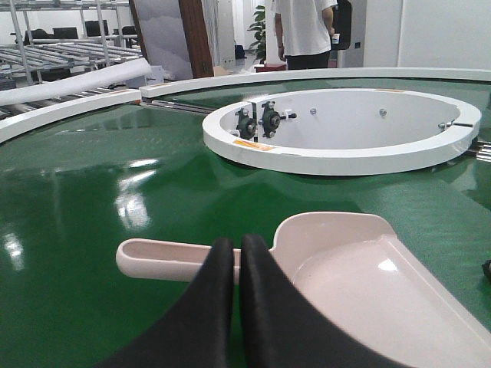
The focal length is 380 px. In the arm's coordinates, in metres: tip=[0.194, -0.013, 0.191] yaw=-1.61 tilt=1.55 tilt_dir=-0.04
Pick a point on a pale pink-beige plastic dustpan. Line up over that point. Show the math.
Pale pink-beige plastic dustpan: pixel (368, 283)
Going straight down, the gripper lands at: (238, 262)
Gap right in the picture ≈ 0.120 m
Gap up in the picture ≈ 0.196 m (measured parallel to the ground, though from here the point appears below the landing spot)
Picture right, in the arm's axes = (cos(yaw), sin(yaw)) = (cos(-1.61), sin(-1.61)) = (-0.039, -0.999)
Picture up, in the arm's axes = (-sin(yaw), cos(yaw)) = (0.999, -0.039)
Move = gap right · picture right + gap up · picture up = 0.120 · (-0.039, -0.999) + 0.196 · (0.999, -0.039) = (0.191, -0.128) m
New position = tip + move = (0.194, -0.013) + (0.191, -0.128) = (0.385, -0.141) m
Length of the move = √(0.191² + (-0.128)²) = 0.230 m
Lined up to begin with (within 0.02 m)? 0.230 ≥ 0.02, so no
